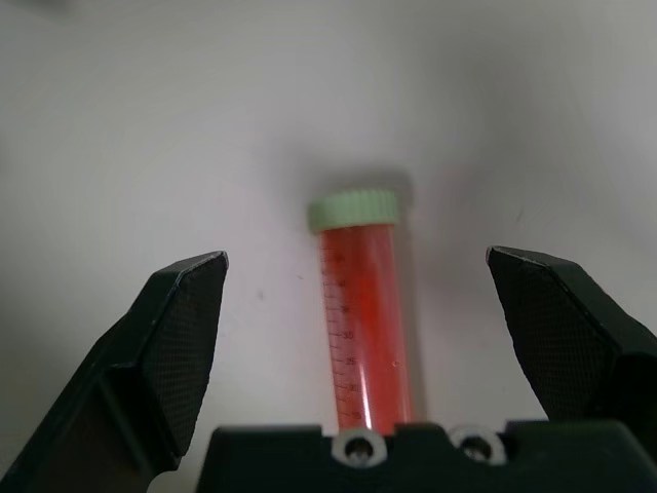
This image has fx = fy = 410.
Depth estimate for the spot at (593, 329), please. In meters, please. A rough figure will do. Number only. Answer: 0.06
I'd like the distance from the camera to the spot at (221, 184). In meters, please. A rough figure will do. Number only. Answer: 0.16
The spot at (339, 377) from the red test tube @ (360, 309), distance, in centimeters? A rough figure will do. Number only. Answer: 3
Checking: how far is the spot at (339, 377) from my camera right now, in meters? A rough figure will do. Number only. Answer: 0.14
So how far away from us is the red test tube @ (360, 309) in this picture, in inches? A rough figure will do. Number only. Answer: 5
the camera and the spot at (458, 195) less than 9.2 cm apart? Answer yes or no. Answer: No.
